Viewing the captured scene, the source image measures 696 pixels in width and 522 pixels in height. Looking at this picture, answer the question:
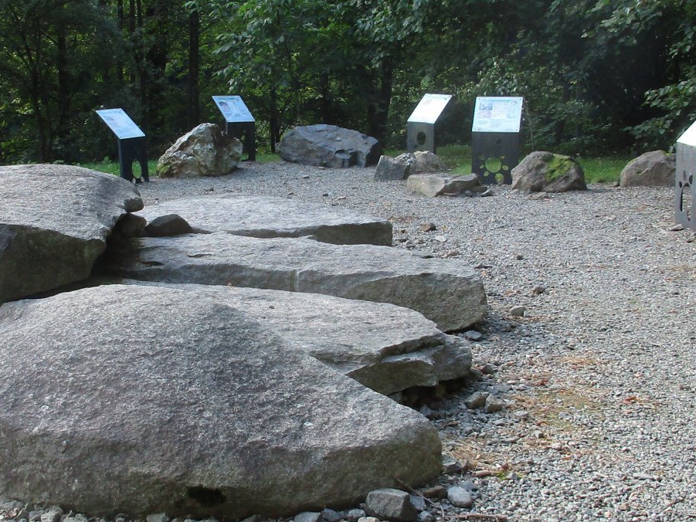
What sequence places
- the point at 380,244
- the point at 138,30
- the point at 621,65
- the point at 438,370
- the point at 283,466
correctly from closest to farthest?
the point at 283,466, the point at 438,370, the point at 380,244, the point at 621,65, the point at 138,30

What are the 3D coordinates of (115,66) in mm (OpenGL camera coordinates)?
(-3591, 2998, -15279)

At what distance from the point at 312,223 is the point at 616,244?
2.56 meters

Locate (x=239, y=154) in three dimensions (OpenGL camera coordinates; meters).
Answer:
(-1.33, 1.28, -12.11)

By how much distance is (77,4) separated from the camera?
45.4 feet

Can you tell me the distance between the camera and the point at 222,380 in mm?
3210

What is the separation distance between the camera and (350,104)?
696 inches

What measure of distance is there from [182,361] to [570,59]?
36.6 ft

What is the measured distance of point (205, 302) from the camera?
3.63 m

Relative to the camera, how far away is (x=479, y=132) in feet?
34.7

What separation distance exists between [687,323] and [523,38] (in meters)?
8.87

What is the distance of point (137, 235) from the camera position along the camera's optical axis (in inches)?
200

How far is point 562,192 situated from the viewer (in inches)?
390

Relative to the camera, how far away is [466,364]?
4277 mm

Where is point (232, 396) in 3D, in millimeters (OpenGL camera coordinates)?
(-363, -421, -3154)

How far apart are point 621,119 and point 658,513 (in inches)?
430

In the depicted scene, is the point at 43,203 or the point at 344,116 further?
the point at 344,116

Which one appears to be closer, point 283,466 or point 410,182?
point 283,466

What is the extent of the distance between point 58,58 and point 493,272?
10.2 m

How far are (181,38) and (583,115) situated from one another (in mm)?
8955

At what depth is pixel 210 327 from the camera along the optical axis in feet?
11.3

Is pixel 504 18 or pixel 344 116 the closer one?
pixel 504 18

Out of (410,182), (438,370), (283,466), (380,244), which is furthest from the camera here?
(410,182)
